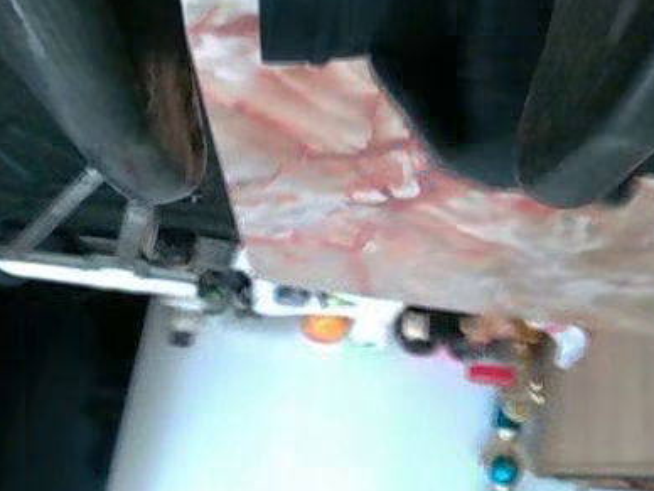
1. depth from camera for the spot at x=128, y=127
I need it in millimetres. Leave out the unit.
75
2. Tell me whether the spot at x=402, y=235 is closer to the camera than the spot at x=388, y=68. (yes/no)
no
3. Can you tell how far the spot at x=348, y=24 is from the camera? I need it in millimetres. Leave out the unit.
246
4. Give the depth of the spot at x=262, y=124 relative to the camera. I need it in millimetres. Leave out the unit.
376
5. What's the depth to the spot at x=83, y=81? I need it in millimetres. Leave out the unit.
67
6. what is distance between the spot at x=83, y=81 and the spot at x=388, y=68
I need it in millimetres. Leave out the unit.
210
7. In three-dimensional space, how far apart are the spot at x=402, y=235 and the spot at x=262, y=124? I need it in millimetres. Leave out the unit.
178
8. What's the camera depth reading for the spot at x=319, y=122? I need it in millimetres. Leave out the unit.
363
